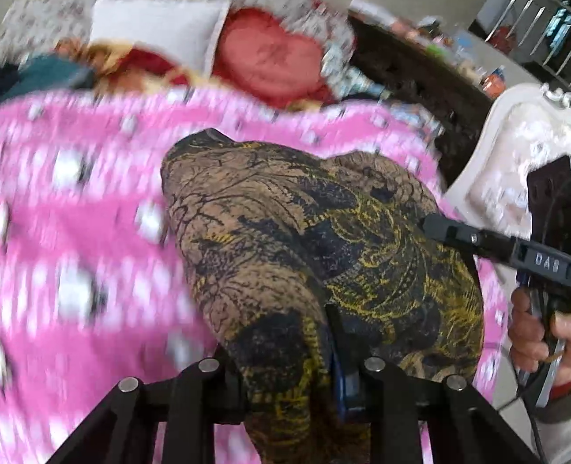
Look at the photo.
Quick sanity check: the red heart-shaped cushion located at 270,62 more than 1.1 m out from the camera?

No.

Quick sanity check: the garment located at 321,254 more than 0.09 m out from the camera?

Yes.

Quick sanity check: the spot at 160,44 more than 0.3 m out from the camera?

Yes.

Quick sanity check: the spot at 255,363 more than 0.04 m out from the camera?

Yes.

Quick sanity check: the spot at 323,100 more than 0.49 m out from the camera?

Yes.

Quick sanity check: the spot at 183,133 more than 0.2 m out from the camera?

Yes.

